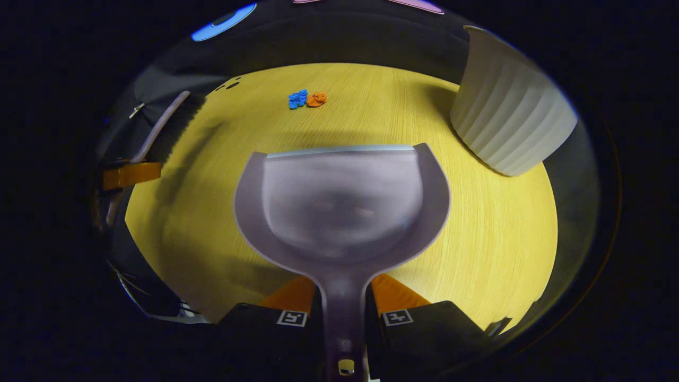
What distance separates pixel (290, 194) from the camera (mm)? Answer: 174 millimetres
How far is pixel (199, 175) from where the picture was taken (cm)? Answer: 22.1 centimetres
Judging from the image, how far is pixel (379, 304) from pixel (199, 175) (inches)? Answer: 12.9 inches
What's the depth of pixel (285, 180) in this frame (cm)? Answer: 17.8 centimetres
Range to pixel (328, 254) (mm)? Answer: 149 millimetres
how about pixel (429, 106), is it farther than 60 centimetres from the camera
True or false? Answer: false
